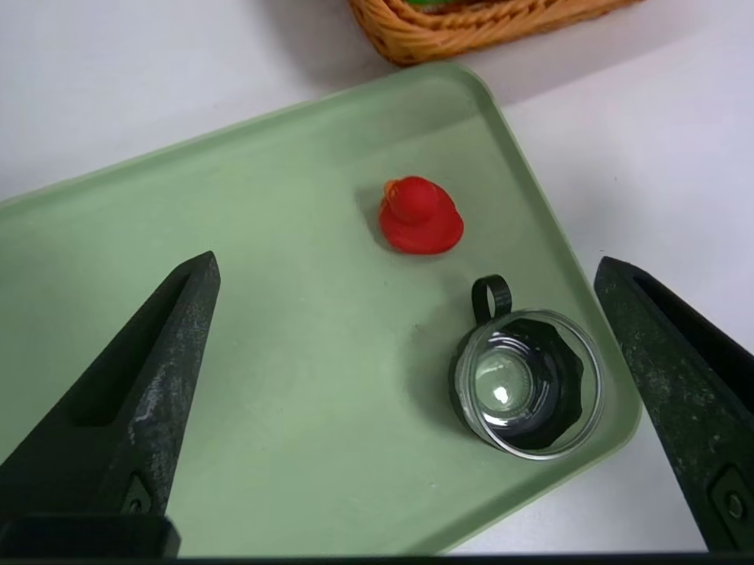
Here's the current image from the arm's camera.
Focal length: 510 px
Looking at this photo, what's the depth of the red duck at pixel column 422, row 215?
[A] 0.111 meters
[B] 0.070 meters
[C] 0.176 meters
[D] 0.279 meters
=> [D] 0.279 meters
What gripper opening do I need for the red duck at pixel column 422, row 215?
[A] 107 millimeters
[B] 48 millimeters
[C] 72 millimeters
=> [B] 48 millimeters
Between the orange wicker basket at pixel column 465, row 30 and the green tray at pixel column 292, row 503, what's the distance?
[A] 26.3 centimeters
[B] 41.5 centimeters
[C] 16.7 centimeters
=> [A] 26.3 centimeters
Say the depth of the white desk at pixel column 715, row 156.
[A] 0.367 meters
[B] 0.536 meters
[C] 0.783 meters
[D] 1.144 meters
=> [A] 0.367 meters
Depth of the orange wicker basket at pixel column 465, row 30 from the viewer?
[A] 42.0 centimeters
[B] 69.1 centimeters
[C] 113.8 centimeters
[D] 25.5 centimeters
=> [D] 25.5 centimeters
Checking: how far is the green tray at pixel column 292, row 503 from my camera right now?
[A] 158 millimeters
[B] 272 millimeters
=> [B] 272 millimeters
